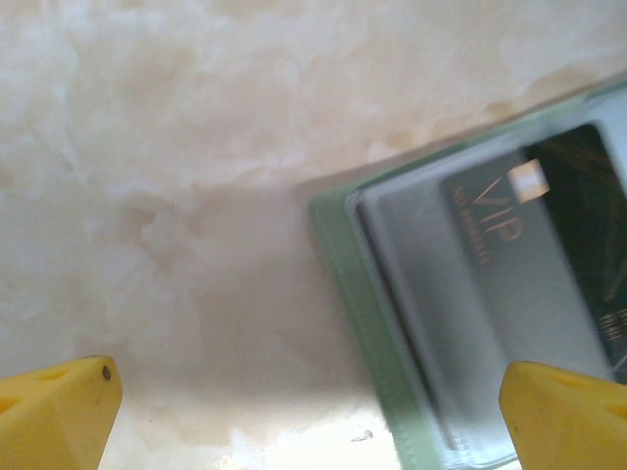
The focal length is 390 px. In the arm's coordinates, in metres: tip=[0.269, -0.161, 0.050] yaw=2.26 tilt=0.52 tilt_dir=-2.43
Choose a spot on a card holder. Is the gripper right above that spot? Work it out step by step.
Card holder: pixel (367, 304)
Where the gripper would land: (311, 344)
Error right in the picture ≈ 0.019 m
Error up in the picture ≈ 0.014 m
Picture right, in the arm's axes = (cos(yaw), sin(yaw)) = (cos(2.26), sin(2.26)) = (-0.636, 0.772)
Picture up, in the arm's axes = (-sin(yaw), cos(yaw)) = (-0.772, -0.636)
Move = error right × picture right + error up × picture up = 0.019 × (-0.636, 0.772) + 0.014 × (-0.772, -0.636) = (-0.023, 0.006) m
Target = tip + move = (0.269, -0.161) + (-0.023, 0.006) = (0.246, -0.155) m
Distance to move = √((-0.023)² + 0.006²) = 0.024 m
Lined up (within 0.02 m)? 0.024 ≥ 0.02, so no
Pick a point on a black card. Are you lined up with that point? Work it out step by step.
Black card: pixel (578, 196)
Where the gripper would land: (311, 344)
Error right in the picture ≈ 0.083 m
Error up in the picture ≈ 0.049 m
Picture right, in the arm's axes = (cos(yaw), sin(yaw)) = (cos(2.26), sin(2.26)) = (-0.636, 0.772)
Picture up, in the arm's axes = (-sin(yaw), cos(yaw)) = (-0.772, -0.636)
Move = error right × picture right + error up × picture up = 0.083 × (-0.636, 0.772) + 0.049 × (-0.772, -0.636) = (-0.091, 0.033) m
Target = tip + move = (0.269, -0.161) + (-0.091, 0.033) = (0.178, -0.128) m
Distance to move = √((-0.091)² + 0.033²) = 0.097 m
Lined up (within 0.02 m)? 0.097 ≥ 0.02, so no
